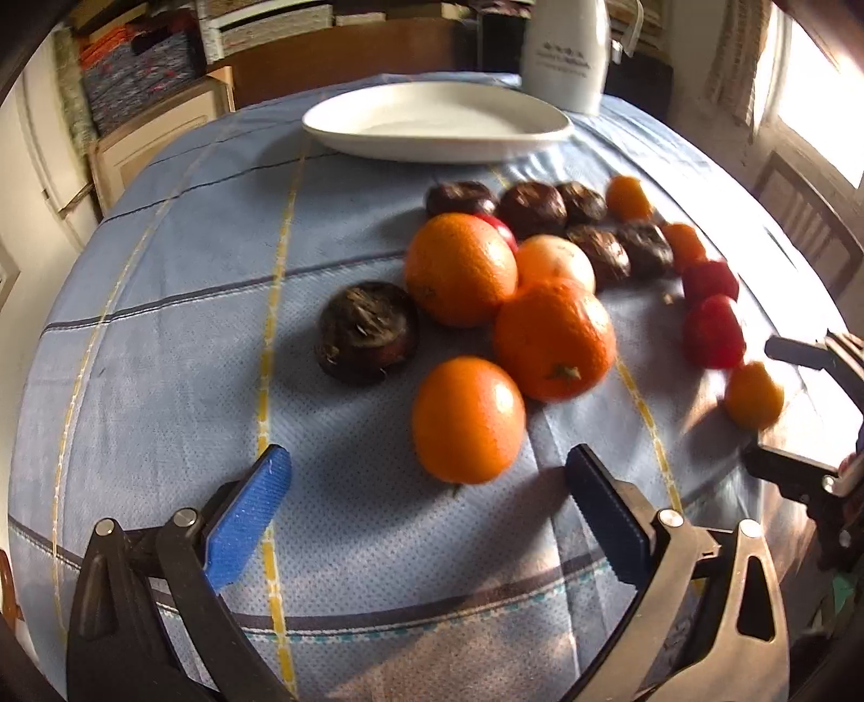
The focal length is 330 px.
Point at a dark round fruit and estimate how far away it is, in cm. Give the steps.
Location: (368, 332)
Edge pixels: (360, 385), (376, 280)
Span in pixels = sqrt((376 - 360)^2 + (385 - 280)^2) = 106 px
Real span: about 4.1 cm
Distance from the camera = focal length * real span / span in pixels = 330 * 4.1 / 106 = 12.8 cm
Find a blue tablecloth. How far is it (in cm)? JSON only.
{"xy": [162, 335], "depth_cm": 14.7}
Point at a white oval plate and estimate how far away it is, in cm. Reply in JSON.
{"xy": [438, 122], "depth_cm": 29.2}
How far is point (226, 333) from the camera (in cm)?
14.7
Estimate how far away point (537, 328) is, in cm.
10.3
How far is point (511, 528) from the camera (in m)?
0.100
